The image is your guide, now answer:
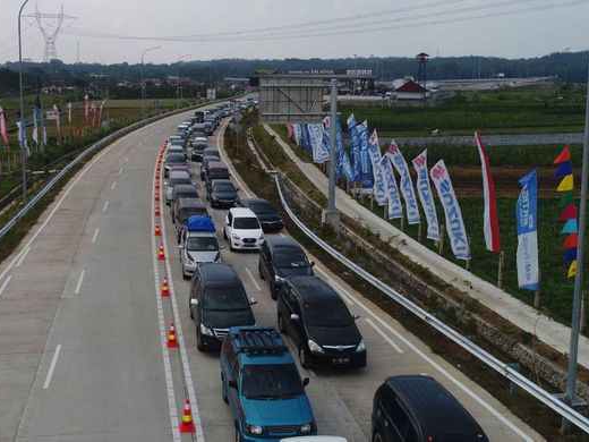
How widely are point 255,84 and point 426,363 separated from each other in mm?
59046

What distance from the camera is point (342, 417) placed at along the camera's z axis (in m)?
16.5

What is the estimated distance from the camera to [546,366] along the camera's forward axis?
18745 millimetres

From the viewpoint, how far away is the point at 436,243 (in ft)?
106

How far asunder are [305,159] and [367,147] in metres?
19.5

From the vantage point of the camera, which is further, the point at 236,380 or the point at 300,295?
the point at 300,295

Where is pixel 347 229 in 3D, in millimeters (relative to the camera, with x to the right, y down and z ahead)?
(2353, 379, 35736)

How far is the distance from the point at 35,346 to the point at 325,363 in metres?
7.76

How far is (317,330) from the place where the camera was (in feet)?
63.5

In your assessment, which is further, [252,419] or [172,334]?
[172,334]

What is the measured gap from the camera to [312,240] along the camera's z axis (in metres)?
34.5

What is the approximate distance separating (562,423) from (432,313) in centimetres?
718

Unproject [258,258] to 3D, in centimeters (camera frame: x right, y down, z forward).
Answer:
(-140, 149, 3140)

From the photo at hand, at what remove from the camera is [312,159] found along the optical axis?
60855 millimetres

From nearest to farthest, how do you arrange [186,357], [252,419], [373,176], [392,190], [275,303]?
1. [252,419]
2. [186,357]
3. [275,303]
4. [392,190]
5. [373,176]

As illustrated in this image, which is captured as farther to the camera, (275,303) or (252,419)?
(275,303)

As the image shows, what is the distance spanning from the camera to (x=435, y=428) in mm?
12758

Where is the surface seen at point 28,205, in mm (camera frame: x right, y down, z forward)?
(-13657, -787, 41029)

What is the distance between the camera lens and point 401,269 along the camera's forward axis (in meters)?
28.4

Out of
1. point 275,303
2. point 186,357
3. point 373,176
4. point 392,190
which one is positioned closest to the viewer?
point 186,357

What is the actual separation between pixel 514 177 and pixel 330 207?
2137 cm

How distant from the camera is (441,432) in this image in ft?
41.7

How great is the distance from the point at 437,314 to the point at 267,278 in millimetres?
6667
